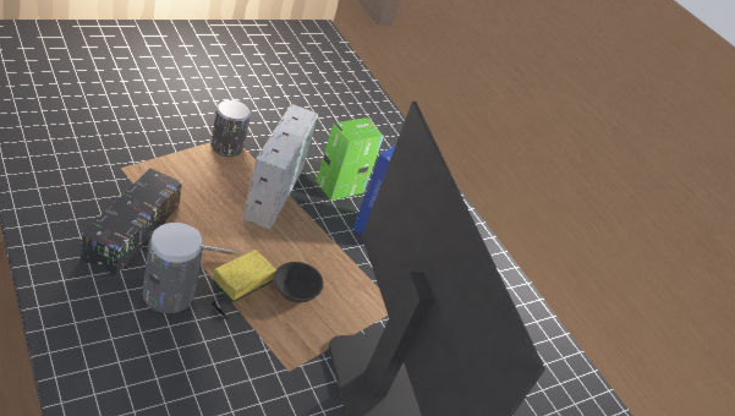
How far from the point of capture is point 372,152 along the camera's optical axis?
1637 mm

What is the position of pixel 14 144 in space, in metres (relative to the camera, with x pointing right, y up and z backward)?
(-0.720, 0.129, -1.545)

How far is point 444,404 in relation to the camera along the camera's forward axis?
1118mm

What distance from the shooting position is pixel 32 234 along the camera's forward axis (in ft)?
4.573

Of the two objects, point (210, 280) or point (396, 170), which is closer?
point (396, 170)

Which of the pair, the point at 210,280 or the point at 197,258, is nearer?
the point at 197,258

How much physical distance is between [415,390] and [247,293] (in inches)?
15.33

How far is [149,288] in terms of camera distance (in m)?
1.310

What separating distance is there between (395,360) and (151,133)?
804mm

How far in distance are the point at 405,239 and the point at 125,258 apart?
52.2 centimetres

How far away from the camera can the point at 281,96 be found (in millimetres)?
1923

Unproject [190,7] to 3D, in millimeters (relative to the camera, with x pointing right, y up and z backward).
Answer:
(-487, 549, -2046)

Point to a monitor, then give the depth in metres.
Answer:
[433, 319], 1.156 metres

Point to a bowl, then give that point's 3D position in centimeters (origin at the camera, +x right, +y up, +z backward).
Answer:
(299, 282), at (-13.4, -14.5, -147.3)

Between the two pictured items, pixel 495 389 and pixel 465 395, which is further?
pixel 465 395

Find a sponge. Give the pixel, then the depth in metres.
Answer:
(243,275), 1.408 metres

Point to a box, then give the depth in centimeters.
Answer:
(349, 158), 160.6 centimeters

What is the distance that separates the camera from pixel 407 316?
1.182 m

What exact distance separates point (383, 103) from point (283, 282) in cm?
74.2

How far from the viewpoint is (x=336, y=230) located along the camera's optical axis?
1.614 meters

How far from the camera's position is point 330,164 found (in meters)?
1.647
